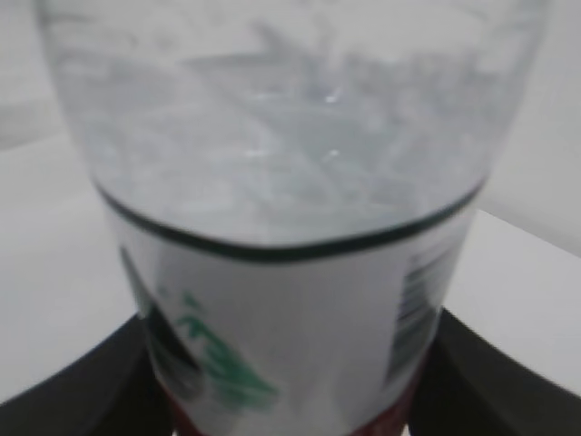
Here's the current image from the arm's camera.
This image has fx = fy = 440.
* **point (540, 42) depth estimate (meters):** 0.315
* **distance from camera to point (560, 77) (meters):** 0.316
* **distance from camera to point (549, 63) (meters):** 0.317
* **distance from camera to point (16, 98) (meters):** 0.480
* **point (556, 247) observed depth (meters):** 0.352
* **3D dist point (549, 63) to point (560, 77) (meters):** 0.013
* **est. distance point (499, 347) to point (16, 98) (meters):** 0.509
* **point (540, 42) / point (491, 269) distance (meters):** 0.163
